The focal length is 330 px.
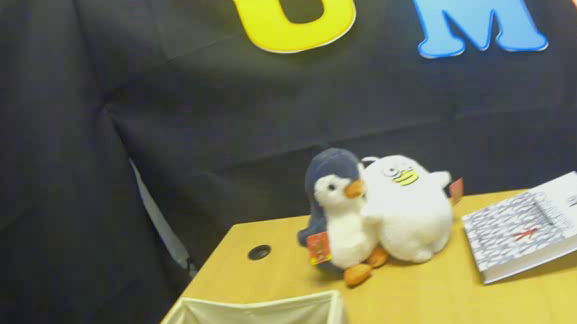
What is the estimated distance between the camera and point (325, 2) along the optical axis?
27.07 inches

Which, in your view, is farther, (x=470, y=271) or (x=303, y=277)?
(x=303, y=277)

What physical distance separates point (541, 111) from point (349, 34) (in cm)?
49.9

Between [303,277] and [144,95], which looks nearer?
[303,277]

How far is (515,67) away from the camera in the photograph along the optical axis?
609 mm

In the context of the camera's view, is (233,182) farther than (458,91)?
Yes

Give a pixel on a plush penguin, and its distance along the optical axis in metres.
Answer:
(337, 213), 0.485 metres

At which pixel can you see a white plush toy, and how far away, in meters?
[410, 208], 0.465 meters

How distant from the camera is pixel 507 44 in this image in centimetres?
59.5

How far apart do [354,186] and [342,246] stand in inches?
4.27

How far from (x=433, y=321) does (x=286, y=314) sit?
0.226 meters

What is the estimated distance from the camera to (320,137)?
807 millimetres

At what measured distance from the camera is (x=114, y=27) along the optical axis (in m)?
0.754

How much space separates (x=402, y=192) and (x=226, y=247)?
47.1cm

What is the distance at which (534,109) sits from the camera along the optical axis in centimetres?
62.6

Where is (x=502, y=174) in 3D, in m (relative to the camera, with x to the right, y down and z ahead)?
(0.537, 0.004, 0.710)

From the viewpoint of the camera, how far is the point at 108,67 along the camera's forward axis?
801mm

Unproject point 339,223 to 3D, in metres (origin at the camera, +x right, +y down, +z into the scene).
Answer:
(0.078, 0.106, 0.487)

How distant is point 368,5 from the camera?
666 mm
